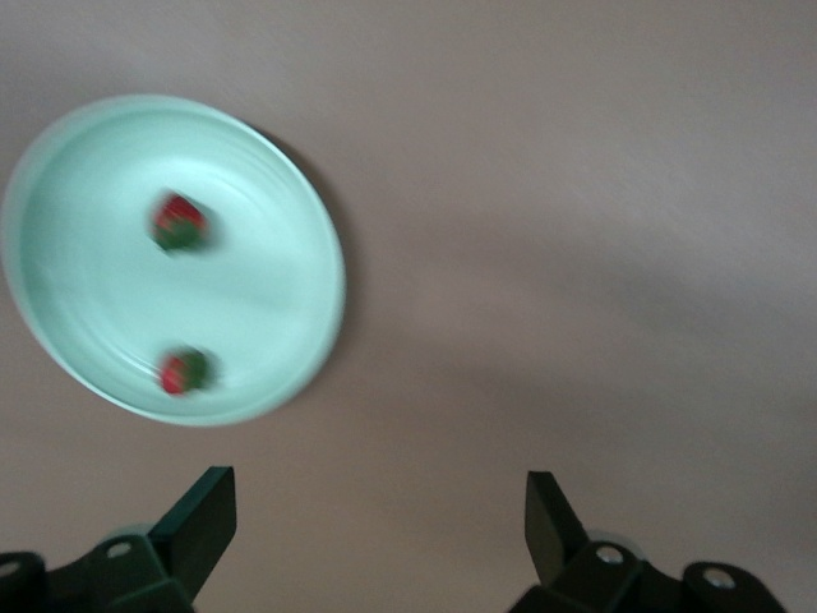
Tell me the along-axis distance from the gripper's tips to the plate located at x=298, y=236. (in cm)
15.1cm.
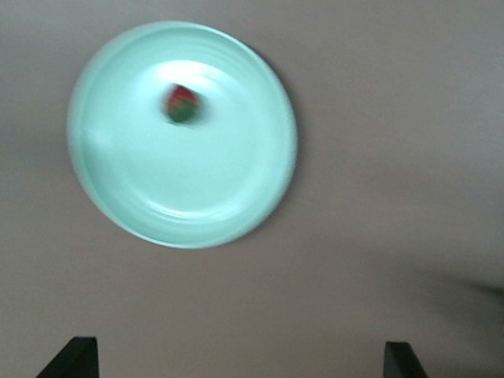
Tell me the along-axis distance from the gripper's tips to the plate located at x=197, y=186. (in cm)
29.3cm.
